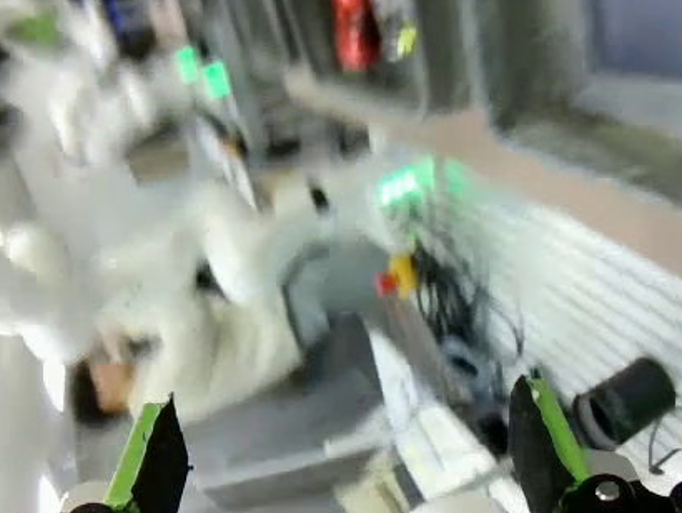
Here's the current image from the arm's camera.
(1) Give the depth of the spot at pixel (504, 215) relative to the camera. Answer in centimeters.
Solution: 85.1 centimeters
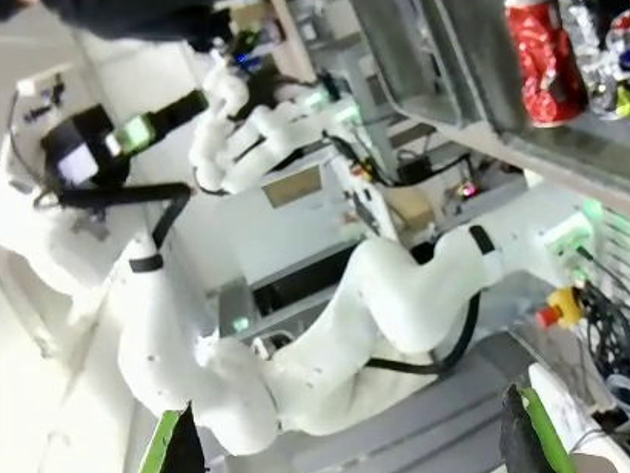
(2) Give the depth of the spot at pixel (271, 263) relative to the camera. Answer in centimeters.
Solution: 531.2 centimeters
